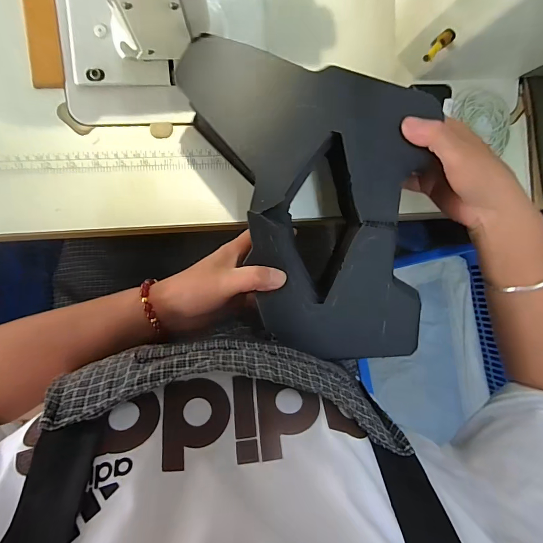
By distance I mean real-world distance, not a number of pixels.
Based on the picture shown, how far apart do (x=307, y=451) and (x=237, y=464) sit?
0.045 metres

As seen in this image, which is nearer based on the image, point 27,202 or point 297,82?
point 297,82

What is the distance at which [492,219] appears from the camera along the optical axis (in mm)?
315

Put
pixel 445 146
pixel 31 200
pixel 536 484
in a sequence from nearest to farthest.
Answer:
pixel 536 484 < pixel 445 146 < pixel 31 200

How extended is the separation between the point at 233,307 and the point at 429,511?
0.772ft

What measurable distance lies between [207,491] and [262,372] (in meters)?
0.073

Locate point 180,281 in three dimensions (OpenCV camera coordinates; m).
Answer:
(-0.082, 0.009, 0.322)

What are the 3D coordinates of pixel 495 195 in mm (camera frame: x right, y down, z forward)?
(190, -64, 303)

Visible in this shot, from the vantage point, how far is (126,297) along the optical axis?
1.058 ft

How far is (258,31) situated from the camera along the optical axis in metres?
0.384

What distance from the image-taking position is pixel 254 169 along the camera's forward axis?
30.9 cm

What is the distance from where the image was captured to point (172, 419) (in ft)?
0.765

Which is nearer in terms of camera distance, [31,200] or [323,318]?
[323,318]

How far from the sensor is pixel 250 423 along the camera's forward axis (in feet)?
0.791

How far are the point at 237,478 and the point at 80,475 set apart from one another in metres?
0.088

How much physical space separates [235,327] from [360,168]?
0.648 ft

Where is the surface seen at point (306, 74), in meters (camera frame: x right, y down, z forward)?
(0.029, -0.164, 0.298)

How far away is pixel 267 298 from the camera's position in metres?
0.318

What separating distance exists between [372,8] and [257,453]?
458mm

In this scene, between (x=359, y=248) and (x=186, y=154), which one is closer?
(x=359, y=248)

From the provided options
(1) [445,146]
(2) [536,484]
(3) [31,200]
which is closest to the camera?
(2) [536,484]

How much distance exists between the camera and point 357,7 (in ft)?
1.293

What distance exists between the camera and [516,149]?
43.4 cm
